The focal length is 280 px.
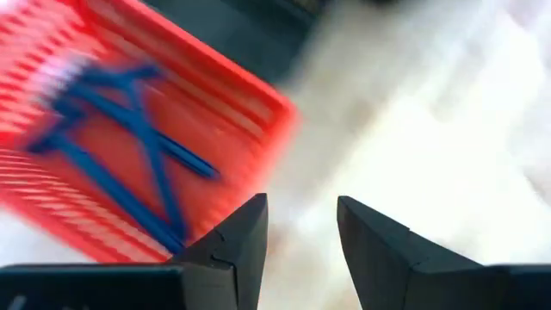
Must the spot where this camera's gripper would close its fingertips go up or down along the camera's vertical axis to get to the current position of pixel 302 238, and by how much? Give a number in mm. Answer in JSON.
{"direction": "down", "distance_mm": 37}

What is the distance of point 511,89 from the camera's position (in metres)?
0.256

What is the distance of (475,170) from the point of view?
230mm

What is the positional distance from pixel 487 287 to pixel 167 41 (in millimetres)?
171

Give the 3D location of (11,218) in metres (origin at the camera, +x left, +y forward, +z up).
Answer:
(0.160, 0.166, -0.037)

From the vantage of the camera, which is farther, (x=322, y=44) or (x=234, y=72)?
(x=322, y=44)

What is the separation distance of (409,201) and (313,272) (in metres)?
0.091

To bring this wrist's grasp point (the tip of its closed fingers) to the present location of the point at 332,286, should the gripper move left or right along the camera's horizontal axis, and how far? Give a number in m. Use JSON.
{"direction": "right", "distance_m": 0.027}

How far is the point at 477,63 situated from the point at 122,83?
29.8cm

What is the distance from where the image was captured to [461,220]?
218mm

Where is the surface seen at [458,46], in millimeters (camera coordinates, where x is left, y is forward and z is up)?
(-167, 256, 104)

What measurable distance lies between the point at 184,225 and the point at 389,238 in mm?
138

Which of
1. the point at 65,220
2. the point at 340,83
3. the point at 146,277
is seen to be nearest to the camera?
the point at 146,277

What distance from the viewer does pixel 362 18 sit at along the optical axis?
24.3 cm

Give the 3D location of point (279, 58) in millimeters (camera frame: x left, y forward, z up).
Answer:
(-1, 220, 79)

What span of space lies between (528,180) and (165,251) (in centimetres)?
29.3

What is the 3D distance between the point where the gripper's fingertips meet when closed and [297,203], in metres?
0.090

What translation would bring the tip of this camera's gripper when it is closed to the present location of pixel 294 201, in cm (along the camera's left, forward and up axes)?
(-0.2, 8.8, -1.2)

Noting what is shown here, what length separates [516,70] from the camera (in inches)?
10.34

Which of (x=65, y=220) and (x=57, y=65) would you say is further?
(x=57, y=65)

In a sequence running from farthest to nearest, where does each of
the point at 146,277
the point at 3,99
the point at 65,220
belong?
the point at 3,99 > the point at 65,220 > the point at 146,277

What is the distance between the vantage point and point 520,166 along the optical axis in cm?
23.8

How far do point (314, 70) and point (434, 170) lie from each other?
0.412 feet

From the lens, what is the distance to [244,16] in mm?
223

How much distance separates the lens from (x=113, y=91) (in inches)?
7.09

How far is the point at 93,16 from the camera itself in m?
0.163

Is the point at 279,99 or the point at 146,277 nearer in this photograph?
the point at 146,277
